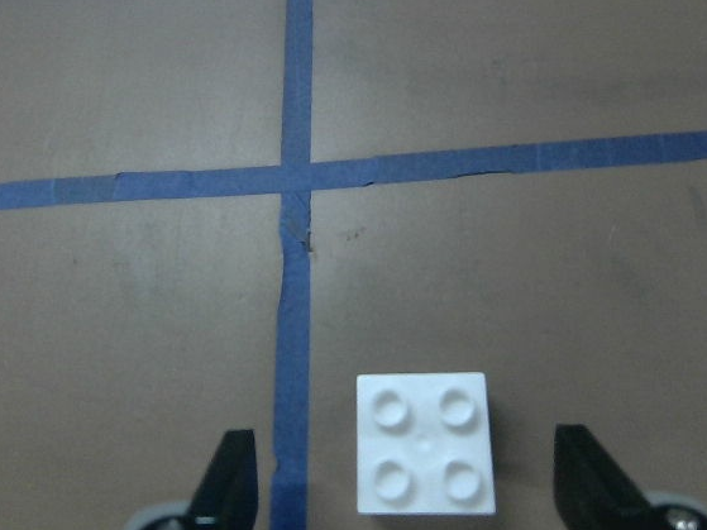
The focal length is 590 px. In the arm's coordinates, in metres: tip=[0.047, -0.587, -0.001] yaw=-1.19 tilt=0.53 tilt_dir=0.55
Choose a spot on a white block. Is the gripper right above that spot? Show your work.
White block: at (423, 423)
Spot straight below the gripper: (402, 450)
Offset right in the picture ≈ 0.006 m
Offset up in the picture ≈ 0.005 m
Picture right, in the arm's axes = (cos(yaw), sin(yaw)) = (cos(-1.19), sin(-1.19)) = (0.372, -0.928)
Picture up, in the arm's axes = (-sin(yaw), cos(yaw)) = (0.928, 0.372)
Move = offset right · picture right + offset up · picture up = 0.006 · (0.372, -0.928) + 0.005 · (0.928, 0.372) = (0.007, -0.004) m
New position = tip + move = (0.047, -0.587) + (0.007, -0.004) = (0.054, -0.591) m
Distance to move = √(0.007² + (-0.004)²) = 0.008 m
Lined up (within 0.02 m)? 0.008 < 0.02, so yes
